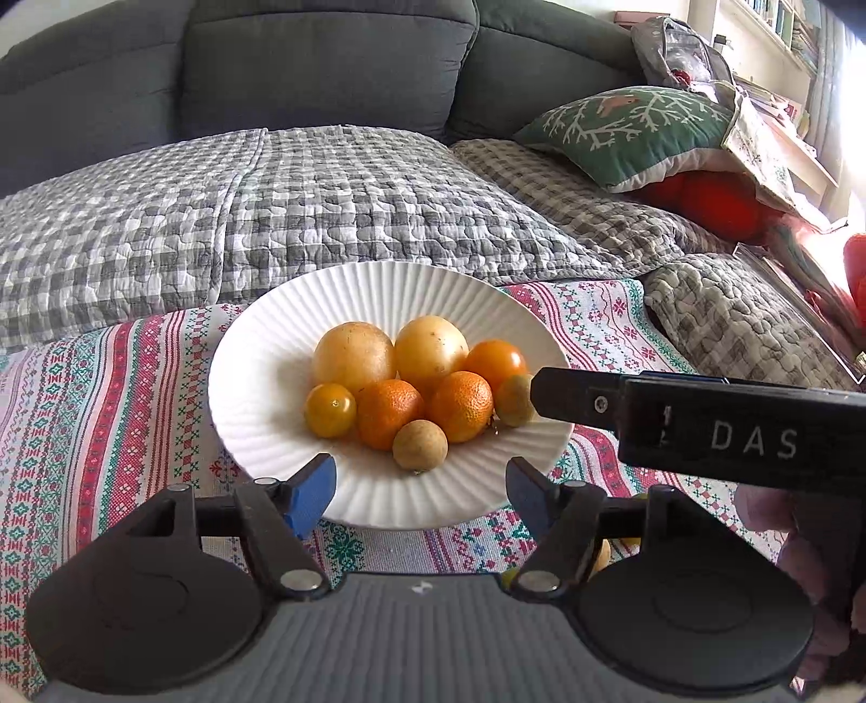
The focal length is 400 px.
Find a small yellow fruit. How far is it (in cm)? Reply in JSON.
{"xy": [419, 448], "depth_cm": 19.0}
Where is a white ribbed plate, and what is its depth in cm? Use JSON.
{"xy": [260, 382], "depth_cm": 22.4}
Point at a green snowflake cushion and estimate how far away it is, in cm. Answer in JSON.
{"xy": [629, 138], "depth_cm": 41.9}
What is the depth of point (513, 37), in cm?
64.7
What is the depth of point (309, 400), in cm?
20.1
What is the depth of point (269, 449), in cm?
18.7
